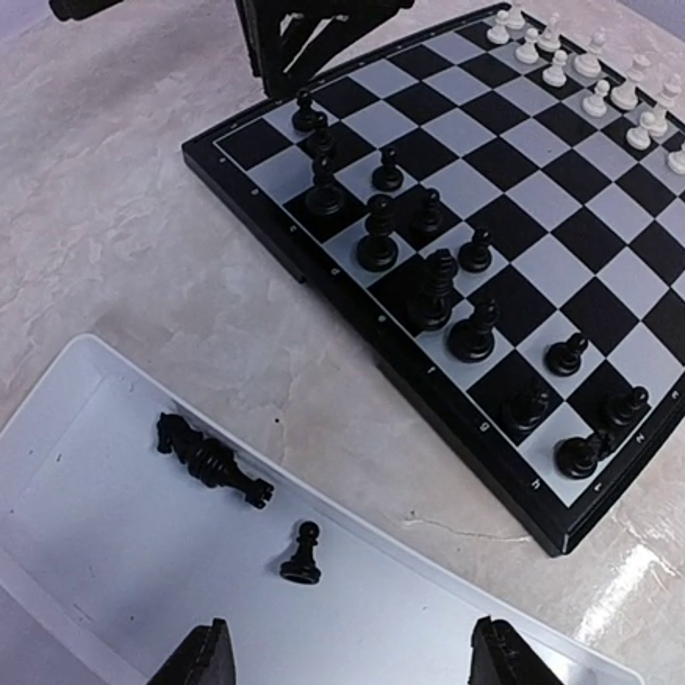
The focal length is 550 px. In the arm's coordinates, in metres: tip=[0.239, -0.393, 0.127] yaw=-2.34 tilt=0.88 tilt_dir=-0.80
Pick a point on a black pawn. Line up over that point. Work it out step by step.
Black pawn: at (299, 570)
Where the gripper would land: (342, 629)
Offset right in the image ≈ -0.016 m
Offset up in the image ≈ 0.024 m
Image right, in the arm's axes = (cos(yaw), sin(yaw)) = (cos(-2.34), sin(-2.34)) = (-0.696, -0.718)
Image up, in the arm's axes = (-sin(yaw), cos(yaw)) = (0.718, -0.696)
Move = offset right × image right + offset up × image up = -0.016 × (-0.696, -0.718) + 0.024 × (0.718, -0.696) = (0.028, -0.005) m
New position = tip + move = (0.239, -0.393) + (0.028, -0.005) = (0.267, -0.398) m
Distance to move = √(0.028² + (-0.005)²) = 0.028 m
Lined up before the move (within 0.02 m)? 0.028 ≥ 0.02, so no
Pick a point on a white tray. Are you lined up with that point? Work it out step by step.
White tray: at (80, 554)
Where the gripper would land: (342, 629)
Offset right in the image ≈ -0.112 m
Offset up in the image ≈ 0.027 m
Image right, in the arm's axes = (cos(yaw), sin(yaw)) = (cos(-2.34), sin(-2.34)) = (-0.696, -0.718)
Image up, in the arm's axes = (-sin(yaw), cos(yaw)) = (0.718, -0.696)
Move = offset right × image right + offset up × image up = -0.112 × (-0.696, -0.718) + 0.027 × (0.718, -0.696) = (0.097, 0.062) m
New position = tip + move = (0.239, -0.393) + (0.097, 0.062) = (0.336, -0.331) m
Distance to move = √(0.097² + 0.062²) = 0.115 m
Lined up (within 0.02 m)? 0.115 ≥ 0.02, so no
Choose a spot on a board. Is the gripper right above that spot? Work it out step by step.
Board: at (609, 254)
Where the gripper would land: (342, 629)
Offset right in the image ≈ 0.138 m
Offset up in the image ≈ 0.166 m
Image right, in the arm's axes = (cos(yaw), sin(yaw)) = (cos(-2.34), sin(-2.34)) = (-0.696, -0.718)
Image up, in the arm's axes = (-sin(yaw), cos(yaw)) = (0.718, -0.696)
Move = offset right × image right + offset up × image up = 0.138 × (-0.696, -0.718) + 0.166 × (0.718, -0.696) = (0.023, -0.215) m
New position = tip + move = (0.239, -0.393) + (0.023, -0.215) = (0.262, -0.608) m
Distance to move = √(0.023² + (-0.215)²) = 0.216 m
Lined up (within 0.02 m)? 0.216 ≥ 0.02, so no
